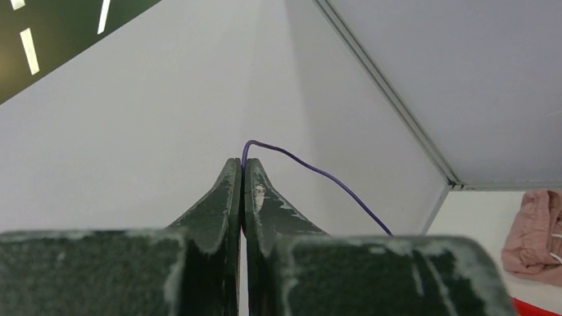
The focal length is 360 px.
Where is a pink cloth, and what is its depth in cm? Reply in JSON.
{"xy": [555, 209], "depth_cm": 71.1}
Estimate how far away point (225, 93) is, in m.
0.841
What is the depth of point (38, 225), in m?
0.627
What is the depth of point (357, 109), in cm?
101.3
